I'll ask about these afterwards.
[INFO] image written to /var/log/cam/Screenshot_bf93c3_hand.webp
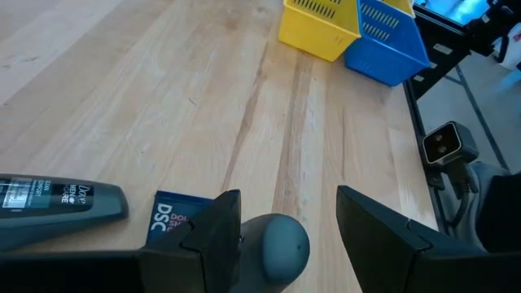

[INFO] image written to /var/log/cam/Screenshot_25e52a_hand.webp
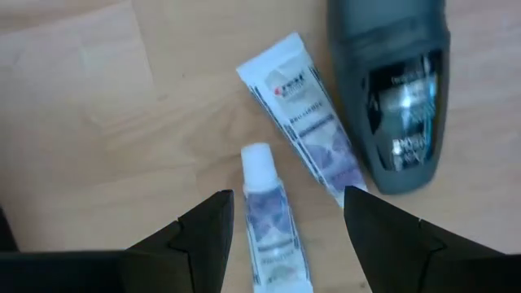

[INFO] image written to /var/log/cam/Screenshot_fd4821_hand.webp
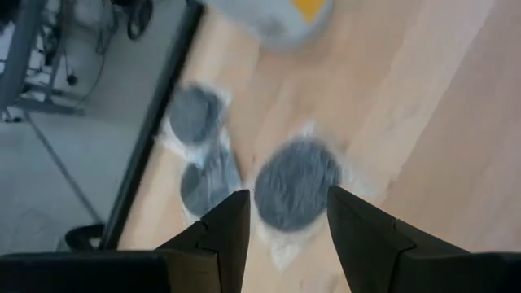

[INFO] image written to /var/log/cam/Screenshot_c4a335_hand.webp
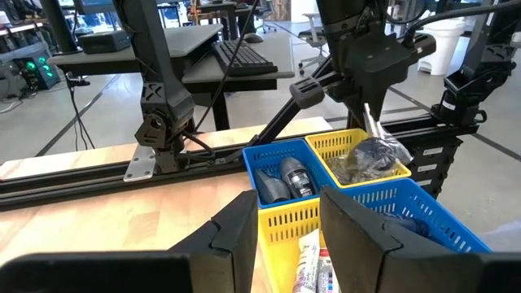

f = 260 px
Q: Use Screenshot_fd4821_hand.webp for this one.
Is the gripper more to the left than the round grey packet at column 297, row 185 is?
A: Yes
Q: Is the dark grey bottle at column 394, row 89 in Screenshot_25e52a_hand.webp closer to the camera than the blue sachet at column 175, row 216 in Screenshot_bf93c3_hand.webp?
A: Yes
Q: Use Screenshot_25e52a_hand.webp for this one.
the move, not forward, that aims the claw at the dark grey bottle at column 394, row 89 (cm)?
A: Right 4.4cm, up 4.1cm
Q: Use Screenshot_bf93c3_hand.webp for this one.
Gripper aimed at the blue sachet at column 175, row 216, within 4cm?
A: No
